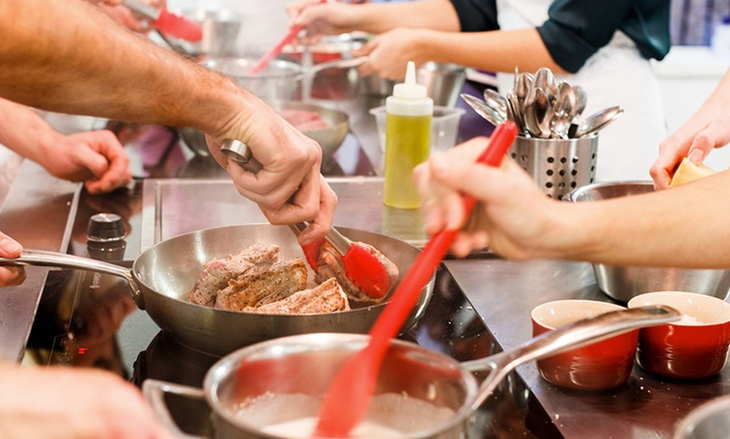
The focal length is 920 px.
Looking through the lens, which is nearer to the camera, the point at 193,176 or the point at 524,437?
the point at 524,437

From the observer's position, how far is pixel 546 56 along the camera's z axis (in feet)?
8.29

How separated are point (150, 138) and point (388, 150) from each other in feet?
2.89

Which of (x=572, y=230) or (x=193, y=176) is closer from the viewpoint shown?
(x=572, y=230)

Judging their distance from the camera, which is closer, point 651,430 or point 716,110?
point 651,430

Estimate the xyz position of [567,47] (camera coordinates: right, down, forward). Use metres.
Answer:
(0.55, -0.47, 2.48)

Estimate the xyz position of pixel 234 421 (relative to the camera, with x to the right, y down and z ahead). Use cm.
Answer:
(-11, 17, 76)

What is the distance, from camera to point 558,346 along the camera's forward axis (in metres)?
0.95

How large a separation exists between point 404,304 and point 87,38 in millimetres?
592

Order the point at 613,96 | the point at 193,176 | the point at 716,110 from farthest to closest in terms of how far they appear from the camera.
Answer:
the point at 613,96
the point at 193,176
the point at 716,110

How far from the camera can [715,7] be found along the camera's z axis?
4567 millimetres

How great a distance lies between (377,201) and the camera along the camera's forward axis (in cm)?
195

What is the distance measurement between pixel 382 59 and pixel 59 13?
1.45 metres

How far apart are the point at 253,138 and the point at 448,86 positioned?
1.53m

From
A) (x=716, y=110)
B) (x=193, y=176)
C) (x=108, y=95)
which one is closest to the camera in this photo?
(x=108, y=95)

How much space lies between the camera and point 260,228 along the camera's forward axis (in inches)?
58.9

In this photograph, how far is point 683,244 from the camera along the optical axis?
42.4 inches

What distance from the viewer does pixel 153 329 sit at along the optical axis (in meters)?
1.29

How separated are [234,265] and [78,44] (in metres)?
0.36

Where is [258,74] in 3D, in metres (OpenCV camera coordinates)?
(-0.28, -0.37, 2.38)

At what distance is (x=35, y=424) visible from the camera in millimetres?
592

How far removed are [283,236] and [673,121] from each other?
327 centimetres

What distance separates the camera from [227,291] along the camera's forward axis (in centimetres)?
126
